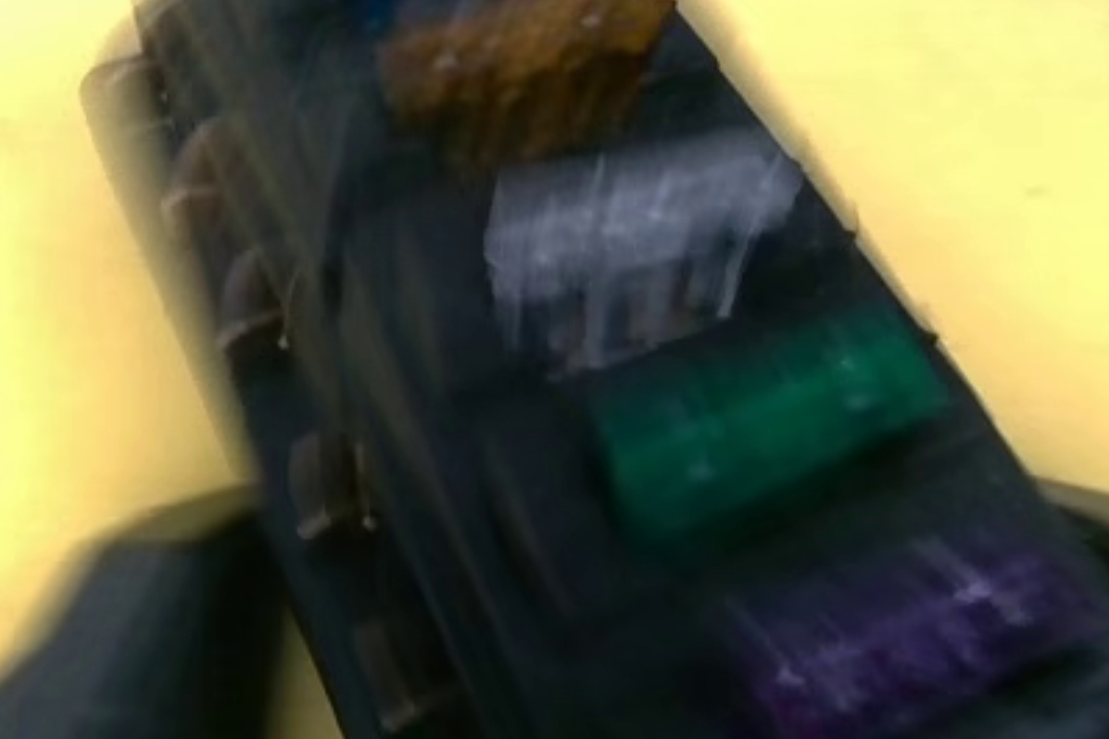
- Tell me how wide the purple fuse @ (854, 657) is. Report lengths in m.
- roughly 0.010 m
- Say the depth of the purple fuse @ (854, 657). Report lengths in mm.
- The depth is 66 mm.
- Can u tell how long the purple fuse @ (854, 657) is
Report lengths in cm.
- I make the purple fuse @ (854, 657) about 2.2 cm.
